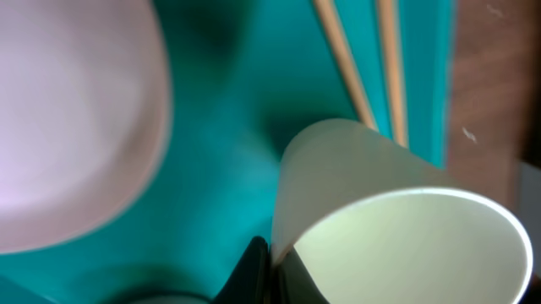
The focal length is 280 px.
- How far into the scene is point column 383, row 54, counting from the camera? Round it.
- 13cm
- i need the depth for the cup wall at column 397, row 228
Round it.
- 12cm
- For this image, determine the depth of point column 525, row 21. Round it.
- 14cm
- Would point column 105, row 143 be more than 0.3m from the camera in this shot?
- no
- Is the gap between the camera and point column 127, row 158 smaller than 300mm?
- yes
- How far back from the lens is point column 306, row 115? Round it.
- 15cm
